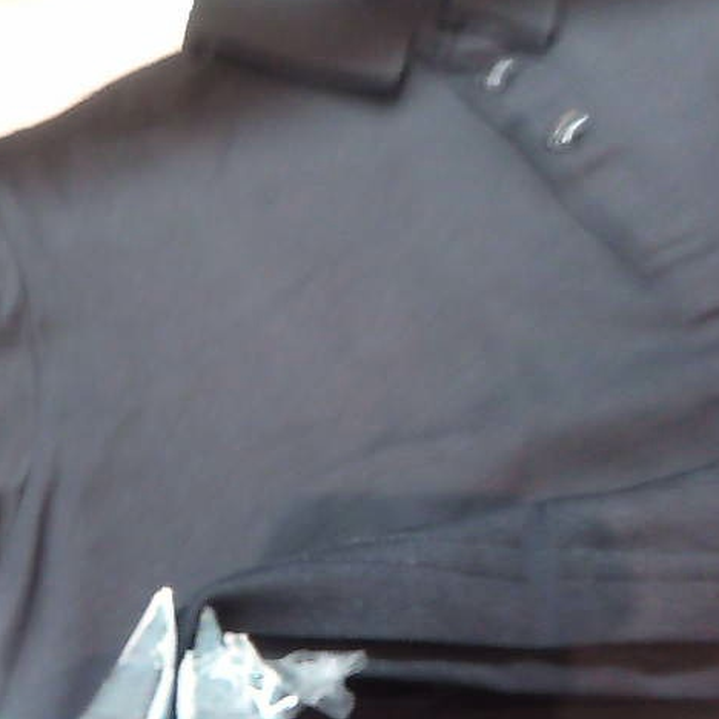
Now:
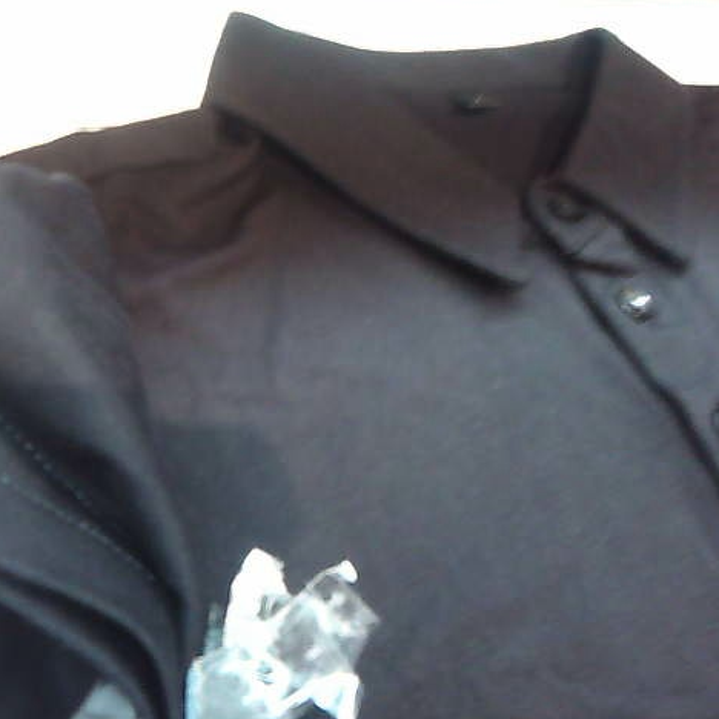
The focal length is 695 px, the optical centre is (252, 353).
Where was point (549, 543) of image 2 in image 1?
[399, 228]
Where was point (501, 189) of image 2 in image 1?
[391, 31]
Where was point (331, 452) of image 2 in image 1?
[252, 204]
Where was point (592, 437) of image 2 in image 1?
[444, 166]
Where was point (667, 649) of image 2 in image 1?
[481, 272]
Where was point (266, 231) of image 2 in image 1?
[219, 98]
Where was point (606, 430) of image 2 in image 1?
[456, 161]
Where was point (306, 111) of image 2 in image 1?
[245, 21]
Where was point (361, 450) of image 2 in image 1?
[272, 200]
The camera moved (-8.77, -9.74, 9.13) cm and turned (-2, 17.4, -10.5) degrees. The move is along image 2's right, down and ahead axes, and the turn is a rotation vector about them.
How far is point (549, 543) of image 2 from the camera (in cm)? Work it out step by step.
Same point in image 1: (399, 228)
Lens distortion: small
Corrected for the turn = (399, 228) rotated by (2, -17.4, 10.5) degrees = (209, 215)
Disparity in x = 209 - 549 = -340 px
Pixels from centre = 209 - 252 = -43 px
Depth = (focal length * move right - pixels from centre * move ahead) / disparity = (695 * (-8.77) - (-43) * 9.13) / (-340) = (-6095.15 - (-392.59)) / (-340) = -5702.56 / (-340) = 16.8 cm
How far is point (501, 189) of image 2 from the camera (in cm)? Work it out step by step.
Same point in image 1: (391, 31)
Lens distortion: small
Corrected for the turn = (391, 31) rotated by (2, -17.4, 10.5) degrees = (238, 21)
Disparity in x = 238 - 501 = -263 px
Pixels from centre = 238 - 252 = -14 px
Depth = (focal length * move right - pixels from centre * move ahead) / disparity = (695 * (-8.77) - (-14) * 9.13) / (-263) = (-6095.15 - (-127.82)) / (-263) = -5967.33 / (-263) = 22.7 cm
